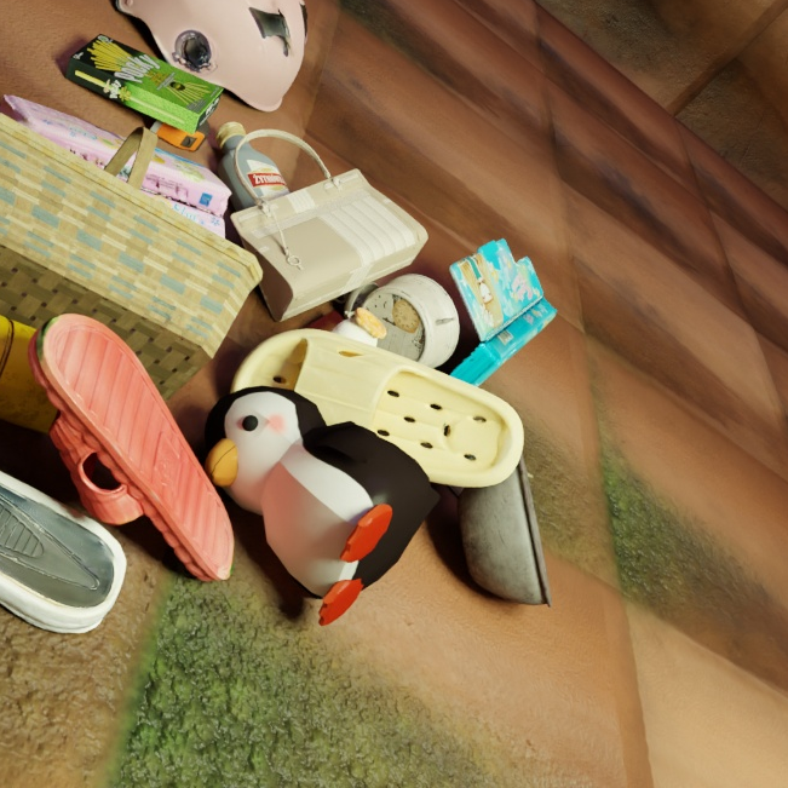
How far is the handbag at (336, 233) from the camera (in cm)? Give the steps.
Endpoints: (230, 121), (309, 310)
Physical span ≈ 21.3 cm
Apparent span = √((309 - 230)² + (310 - 121)²) = 205 px
Focal length ≈ 1110 px
Depth = focal length × physical span / apparent span = 1110 × 21.3 / 205 = 115.3 cm
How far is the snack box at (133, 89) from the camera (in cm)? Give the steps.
Endpoints: (75, 52), (211, 114)
Physical span ≈ 16.0 cm
Apparent span = √((211 - 75)² + (114 - 52)²) = 149 px
Depth = focal length × physical span / apparent span = 1110 × 16.0 / 149 = 119.2 cm
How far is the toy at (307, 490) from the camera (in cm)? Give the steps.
Endpoints: (236, 390), (378, 580)
Physical span ≈ 18.8 cm
Apparent span = √((378 - 236)² + (580 - 390)²) = 237 px
Depth = focal length × physical span / apparent span = 1110 × 18.8 / 237 = 88.1 cm
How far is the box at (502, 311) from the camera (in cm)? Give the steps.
Endpoints: (485, 243), (485, 381)
Physical span ≈ 15.6 cm
Apparent span = 381 - 243 = 138 px
Depth = focal length × physical span / apparent span = 1110 × 15.6 / 138 = 125.5 cm
